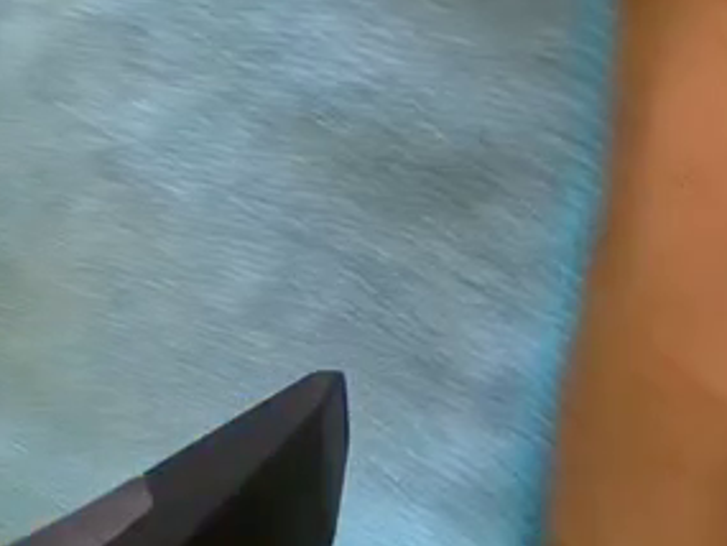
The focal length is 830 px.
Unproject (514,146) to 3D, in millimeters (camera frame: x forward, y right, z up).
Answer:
(119, 22, 18)

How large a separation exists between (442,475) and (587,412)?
2.8 centimetres

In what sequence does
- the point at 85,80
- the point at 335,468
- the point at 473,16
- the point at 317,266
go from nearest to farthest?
the point at 335,468, the point at 473,16, the point at 317,266, the point at 85,80

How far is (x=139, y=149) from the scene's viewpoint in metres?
0.168

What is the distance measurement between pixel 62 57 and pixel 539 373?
0.398ft

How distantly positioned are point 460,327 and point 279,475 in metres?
0.051

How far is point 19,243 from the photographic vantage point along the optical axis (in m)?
0.195

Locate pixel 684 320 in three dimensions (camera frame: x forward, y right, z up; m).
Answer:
(0.106, 0.043, -0.006)

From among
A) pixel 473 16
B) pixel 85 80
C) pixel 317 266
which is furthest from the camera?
pixel 85 80

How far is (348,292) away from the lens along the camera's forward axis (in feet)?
0.459

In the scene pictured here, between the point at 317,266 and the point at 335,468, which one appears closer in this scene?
the point at 335,468

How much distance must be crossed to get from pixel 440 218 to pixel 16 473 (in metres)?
0.127

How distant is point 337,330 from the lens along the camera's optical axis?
0.465 ft

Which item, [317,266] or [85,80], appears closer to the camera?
[317,266]

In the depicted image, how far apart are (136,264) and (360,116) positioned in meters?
0.062

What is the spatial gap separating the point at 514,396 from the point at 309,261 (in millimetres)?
43

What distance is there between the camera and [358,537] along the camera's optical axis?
0.142 meters

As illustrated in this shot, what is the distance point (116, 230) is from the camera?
17.5cm

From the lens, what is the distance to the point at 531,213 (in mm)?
118

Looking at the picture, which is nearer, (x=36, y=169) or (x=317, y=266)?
(x=317, y=266)

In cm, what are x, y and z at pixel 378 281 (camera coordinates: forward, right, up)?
(13.6, 0.3, -0.1)

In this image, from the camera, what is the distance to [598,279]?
113 millimetres

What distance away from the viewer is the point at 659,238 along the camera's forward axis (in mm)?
107
